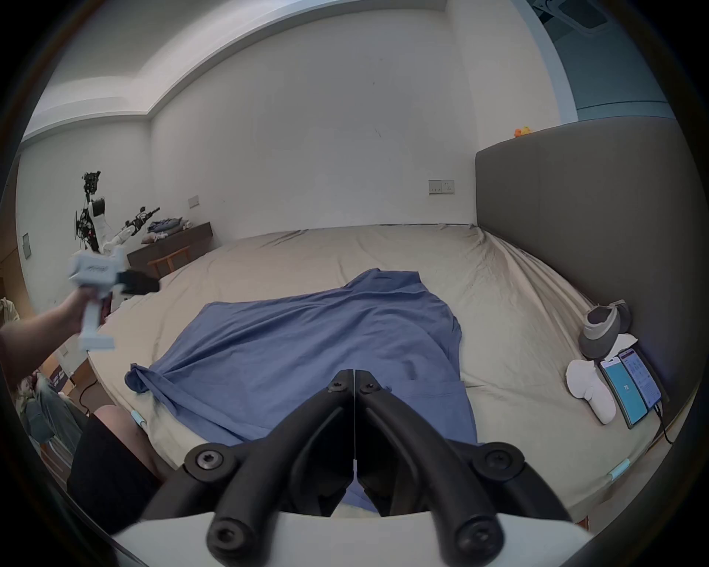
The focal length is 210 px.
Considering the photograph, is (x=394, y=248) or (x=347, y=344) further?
(x=394, y=248)

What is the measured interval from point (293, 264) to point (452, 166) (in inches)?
46.14

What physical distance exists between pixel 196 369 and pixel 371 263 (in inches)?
24.20

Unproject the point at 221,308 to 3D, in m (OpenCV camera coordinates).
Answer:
(-0.402, 0.073, 0.551)

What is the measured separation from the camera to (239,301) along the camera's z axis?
586 mm

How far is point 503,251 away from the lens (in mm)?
716

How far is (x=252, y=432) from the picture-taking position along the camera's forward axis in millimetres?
215

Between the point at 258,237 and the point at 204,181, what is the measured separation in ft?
2.80

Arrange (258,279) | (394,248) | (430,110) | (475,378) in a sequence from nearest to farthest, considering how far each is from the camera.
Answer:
(475,378) → (258,279) → (394,248) → (430,110)

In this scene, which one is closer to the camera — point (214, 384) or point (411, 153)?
point (214, 384)

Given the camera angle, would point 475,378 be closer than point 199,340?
Yes

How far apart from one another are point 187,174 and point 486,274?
244.3 cm

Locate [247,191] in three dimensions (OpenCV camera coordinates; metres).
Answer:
(-0.868, -0.751, 1.447)

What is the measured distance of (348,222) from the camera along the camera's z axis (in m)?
1.45

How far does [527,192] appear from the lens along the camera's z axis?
1.932 ft

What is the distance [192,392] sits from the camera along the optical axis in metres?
0.27

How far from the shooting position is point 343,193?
136.1cm

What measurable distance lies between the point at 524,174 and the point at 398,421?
0.97 metres

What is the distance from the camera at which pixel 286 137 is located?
122.3cm

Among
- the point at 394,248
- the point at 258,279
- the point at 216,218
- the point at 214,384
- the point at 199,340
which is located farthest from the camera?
the point at 216,218

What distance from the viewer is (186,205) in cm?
157.7

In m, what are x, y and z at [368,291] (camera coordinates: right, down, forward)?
(0.035, 0.019, 0.531)

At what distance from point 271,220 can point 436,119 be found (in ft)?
4.62
